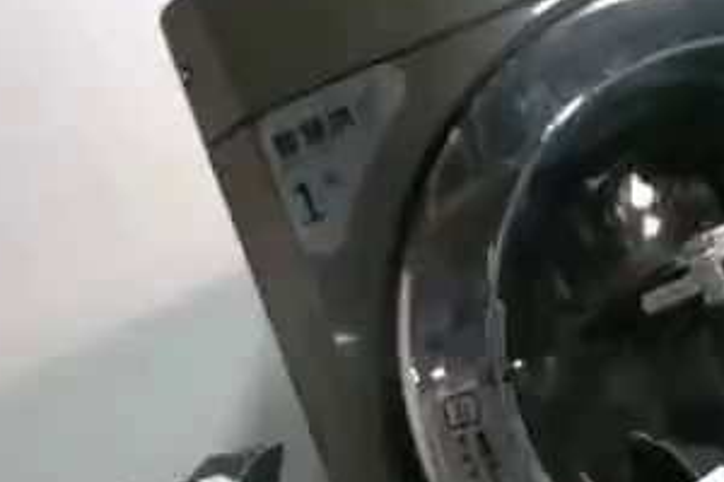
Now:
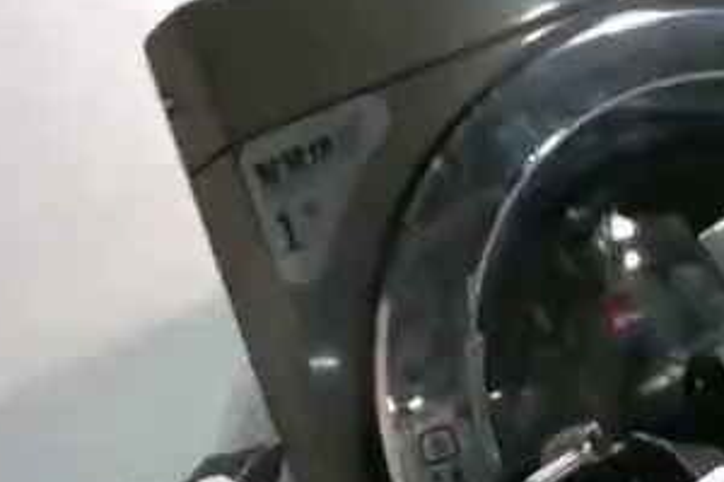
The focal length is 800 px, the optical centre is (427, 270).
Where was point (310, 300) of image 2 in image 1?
[331, 270]
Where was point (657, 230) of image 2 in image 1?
[678, 194]
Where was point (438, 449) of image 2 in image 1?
[462, 415]
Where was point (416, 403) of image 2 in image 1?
[439, 373]
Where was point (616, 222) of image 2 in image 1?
[636, 188]
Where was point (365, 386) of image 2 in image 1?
[388, 356]
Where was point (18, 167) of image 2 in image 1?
[29, 147]
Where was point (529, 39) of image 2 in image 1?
[545, 6]
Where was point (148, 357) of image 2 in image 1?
[164, 334]
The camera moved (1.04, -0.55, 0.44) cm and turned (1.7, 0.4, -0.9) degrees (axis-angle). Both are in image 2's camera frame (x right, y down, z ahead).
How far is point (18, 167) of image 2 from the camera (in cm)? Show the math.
Match in image 1: (29, 147)
Lens distortion: small
With the camera's turn undone = (29, 147) rotated by (-1.7, -0.4, 0.9) degrees = (26, 165)
Disparity in x = 26 - 18 = 8 px, too small to triangulate
Estimated depth ≈ 134.1 cm
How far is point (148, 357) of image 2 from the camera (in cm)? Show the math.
Match in image 1: (164, 334)
Lens distortion: small
With the camera's turn undone = (164, 334) rotated by (-1.7, -0.4, 0.9) degrees = (156, 354)
Disparity in x = 156 - 148 = 8 px, too small to triangulate
Estimated depth ≈ 128.2 cm
